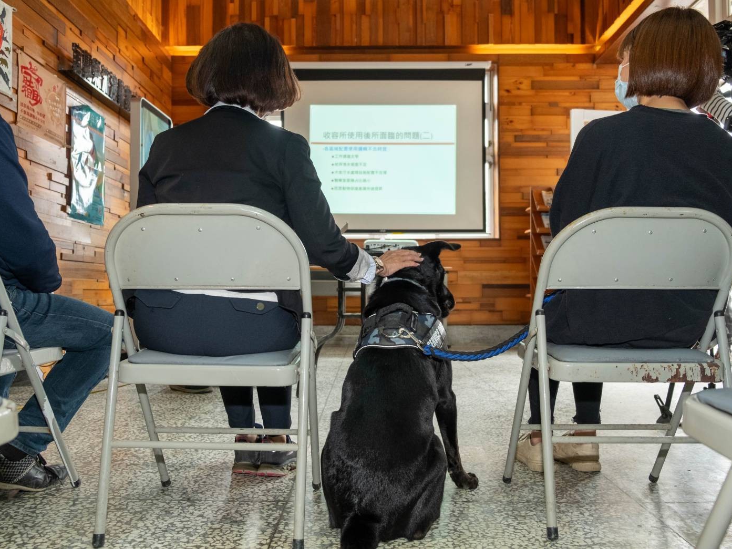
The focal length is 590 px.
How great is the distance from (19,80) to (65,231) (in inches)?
38.5

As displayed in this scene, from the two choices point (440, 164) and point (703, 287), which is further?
point (440, 164)

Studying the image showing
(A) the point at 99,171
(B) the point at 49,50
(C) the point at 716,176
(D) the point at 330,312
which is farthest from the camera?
(D) the point at 330,312

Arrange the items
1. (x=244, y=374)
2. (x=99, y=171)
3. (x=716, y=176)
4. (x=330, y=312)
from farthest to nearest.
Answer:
1. (x=330, y=312)
2. (x=99, y=171)
3. (x=716, y=176)
4. (x=244, y=374)

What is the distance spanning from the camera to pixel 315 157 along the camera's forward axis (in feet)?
19.4

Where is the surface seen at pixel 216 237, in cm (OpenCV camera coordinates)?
(-31, -8, 120)

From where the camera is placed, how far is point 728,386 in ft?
4.26

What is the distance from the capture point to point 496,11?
5.99 meters

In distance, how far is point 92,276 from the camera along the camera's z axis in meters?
4.25

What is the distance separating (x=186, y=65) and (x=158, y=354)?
5456 millimetres

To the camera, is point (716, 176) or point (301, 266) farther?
point (716, 176)

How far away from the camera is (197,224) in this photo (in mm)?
1195

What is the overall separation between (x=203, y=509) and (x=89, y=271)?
3.25 m

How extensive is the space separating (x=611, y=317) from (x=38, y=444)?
1.54 meters

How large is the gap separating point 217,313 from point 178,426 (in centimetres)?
119

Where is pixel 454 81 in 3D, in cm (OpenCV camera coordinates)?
(89, -194, 590)

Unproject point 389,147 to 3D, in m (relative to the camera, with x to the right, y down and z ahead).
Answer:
(0.24, -1.27, 5.88)

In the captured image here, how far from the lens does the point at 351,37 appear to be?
236 inches

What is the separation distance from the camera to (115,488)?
5.24 feet

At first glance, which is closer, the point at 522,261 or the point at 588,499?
the point at 588,499

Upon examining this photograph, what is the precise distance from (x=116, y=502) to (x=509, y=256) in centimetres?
496

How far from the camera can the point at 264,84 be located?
5.08 ft

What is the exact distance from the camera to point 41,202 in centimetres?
355
